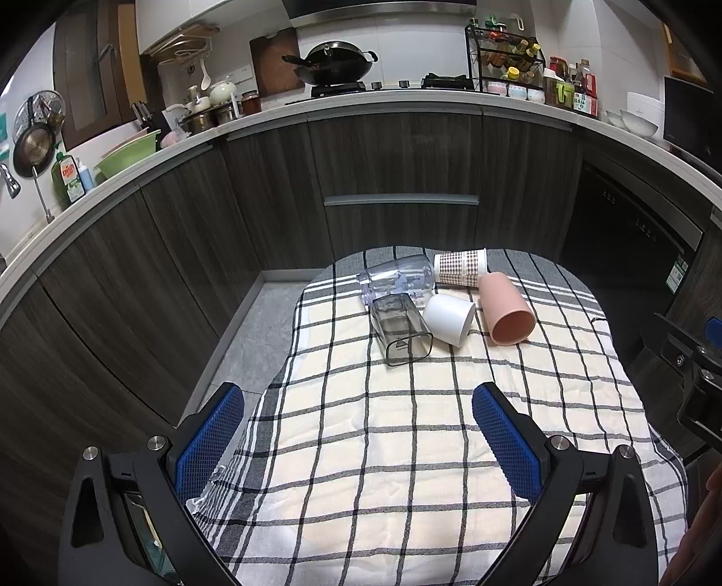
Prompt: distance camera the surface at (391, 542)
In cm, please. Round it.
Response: 21 centimetres.

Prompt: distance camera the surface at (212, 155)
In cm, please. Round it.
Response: 86 centimetres.

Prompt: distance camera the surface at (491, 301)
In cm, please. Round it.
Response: 39 centimetres.

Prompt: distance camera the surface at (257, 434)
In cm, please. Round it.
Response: 33 centimetres.

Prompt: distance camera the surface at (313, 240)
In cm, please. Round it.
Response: 118 centimetres.

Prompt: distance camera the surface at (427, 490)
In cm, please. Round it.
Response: 25 centimetres.

